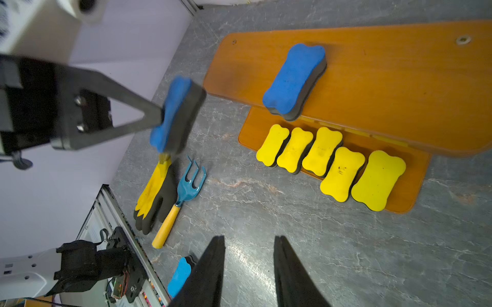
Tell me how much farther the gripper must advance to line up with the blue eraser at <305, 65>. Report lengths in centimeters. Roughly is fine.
The blue eraser at <305, 65> is 12 centimeters ahead.

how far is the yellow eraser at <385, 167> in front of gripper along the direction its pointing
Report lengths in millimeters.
It's 129 millimeters.

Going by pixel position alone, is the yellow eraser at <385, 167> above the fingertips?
Yes.

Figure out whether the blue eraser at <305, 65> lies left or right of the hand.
Right!

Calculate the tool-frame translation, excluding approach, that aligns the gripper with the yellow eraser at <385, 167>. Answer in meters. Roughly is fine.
Move the gripper 0.18 meters right and 0.03 meters down.

